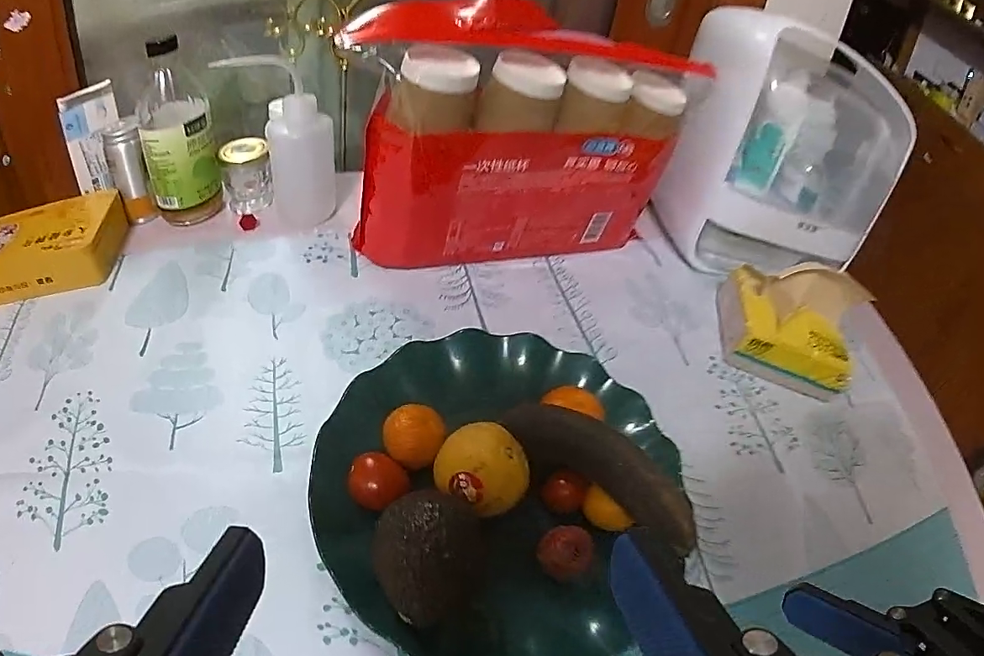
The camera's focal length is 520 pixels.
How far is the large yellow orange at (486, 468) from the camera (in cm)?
29.6
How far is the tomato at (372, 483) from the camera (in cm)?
30.1
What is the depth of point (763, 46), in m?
0.30
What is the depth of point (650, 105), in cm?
35.5
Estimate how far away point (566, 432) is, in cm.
29.2
